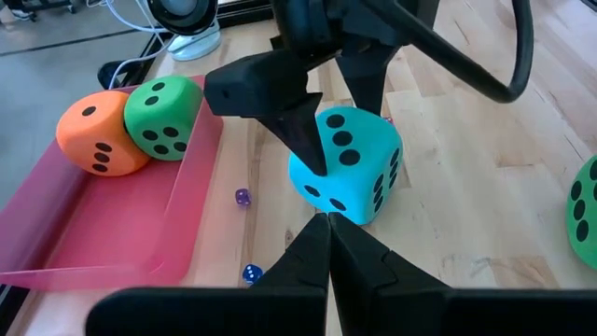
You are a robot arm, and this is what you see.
In cm, what is the displacement from the camera's optical center to the big dice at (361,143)? Use the axes x right, y down, z forward. -> (5.0, -2.3, 25.1)
